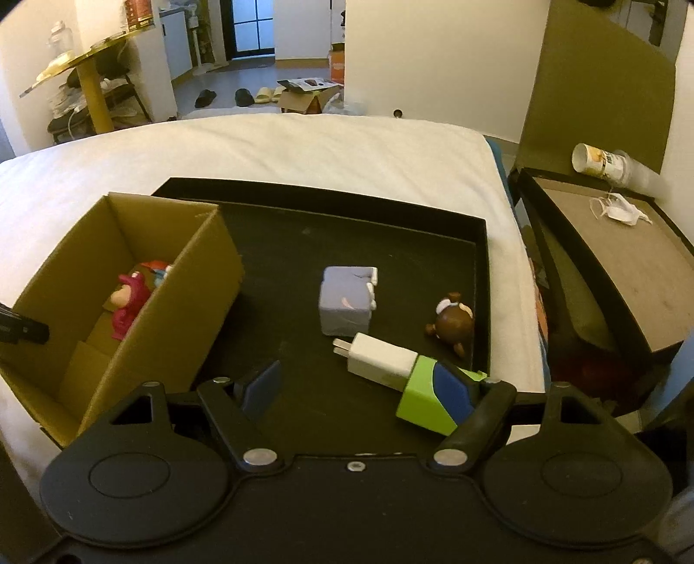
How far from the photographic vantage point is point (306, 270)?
11.72 inches

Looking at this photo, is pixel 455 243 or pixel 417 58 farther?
pixel 417 58

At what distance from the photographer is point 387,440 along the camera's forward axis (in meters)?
0.203

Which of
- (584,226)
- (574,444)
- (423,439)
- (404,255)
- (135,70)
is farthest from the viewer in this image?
(135,70)

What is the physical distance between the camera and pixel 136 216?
0.241 m

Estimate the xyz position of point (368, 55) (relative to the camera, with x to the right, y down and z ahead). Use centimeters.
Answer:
(4.6, -96.9, 112.0)

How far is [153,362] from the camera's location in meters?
0.164

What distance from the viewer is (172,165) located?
0.425 meters

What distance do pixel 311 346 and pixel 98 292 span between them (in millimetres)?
220

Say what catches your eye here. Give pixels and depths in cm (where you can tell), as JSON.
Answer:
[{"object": "black tray", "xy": [478, 270]}, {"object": "white charger", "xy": [379, 359], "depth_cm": 21.0}]

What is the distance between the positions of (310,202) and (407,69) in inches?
46.62

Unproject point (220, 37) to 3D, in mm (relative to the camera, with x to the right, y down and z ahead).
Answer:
(-1260, -2278, 2136)

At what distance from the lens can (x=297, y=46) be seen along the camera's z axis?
1958mm

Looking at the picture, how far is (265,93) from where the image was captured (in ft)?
5.186

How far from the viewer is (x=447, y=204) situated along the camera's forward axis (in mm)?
358

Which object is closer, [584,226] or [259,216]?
[259,216]

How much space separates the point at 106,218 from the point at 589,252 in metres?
0.508

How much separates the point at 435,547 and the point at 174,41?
3.032m
